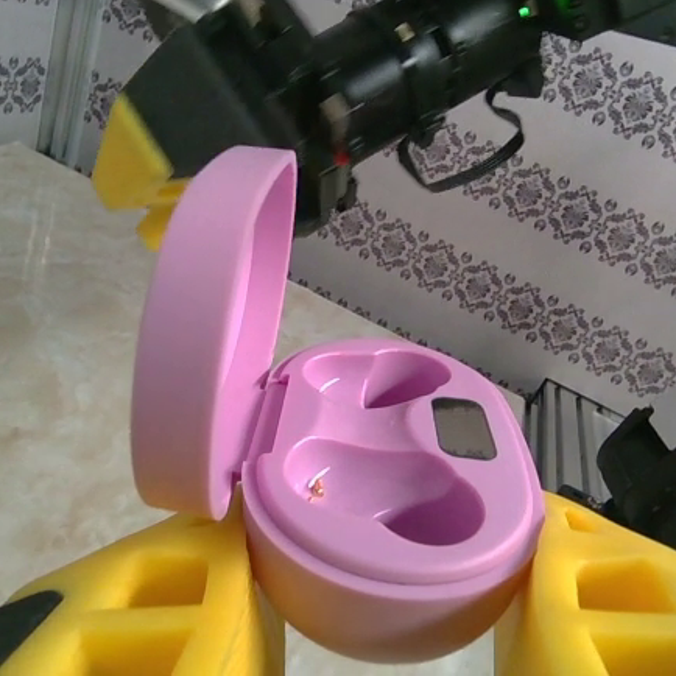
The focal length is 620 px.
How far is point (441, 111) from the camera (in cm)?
27.2
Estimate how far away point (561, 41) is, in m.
0.65
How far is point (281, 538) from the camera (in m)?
0.07
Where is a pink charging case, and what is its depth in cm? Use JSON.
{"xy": [380, 461], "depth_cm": 8.0}
